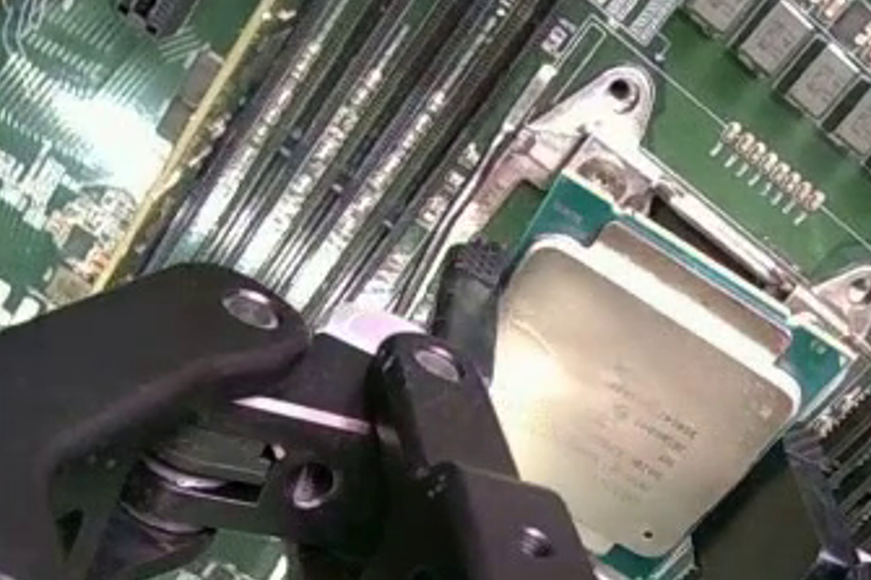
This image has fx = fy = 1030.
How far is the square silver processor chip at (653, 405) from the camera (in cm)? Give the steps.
Actual size ≈ 4.3 cm
Endpoints: (510, 277), (736, 480)
Size in the image = sqrt((736 - 510)^2 + (480 - 277)^2) = 304 px
Distance from the camera = focal length * actual size / size in the image = 1030 * 4.3 / 304 = 14.6 cm
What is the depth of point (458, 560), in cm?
8.3
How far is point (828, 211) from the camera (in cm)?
17.9
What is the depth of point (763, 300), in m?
0.144
